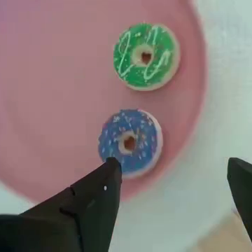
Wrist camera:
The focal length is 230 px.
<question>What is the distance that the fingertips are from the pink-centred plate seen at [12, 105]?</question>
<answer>~6.2 inches</answer>
